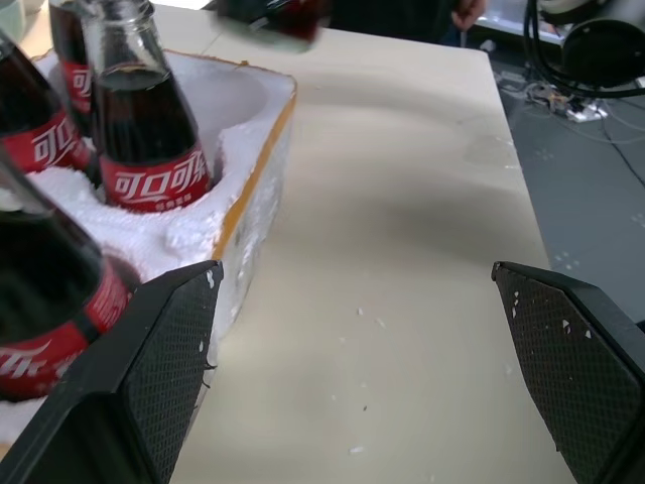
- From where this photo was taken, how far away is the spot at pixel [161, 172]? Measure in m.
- 0.176 meters
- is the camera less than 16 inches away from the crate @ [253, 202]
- Yes
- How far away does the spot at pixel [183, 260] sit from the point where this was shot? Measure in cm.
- 16.1 centimeters
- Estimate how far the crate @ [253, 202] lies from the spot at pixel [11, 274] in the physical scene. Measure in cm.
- 12.5 centimeters
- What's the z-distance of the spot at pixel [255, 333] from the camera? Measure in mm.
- 242 millimeters
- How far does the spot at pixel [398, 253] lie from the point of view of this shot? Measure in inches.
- 11.7 inches
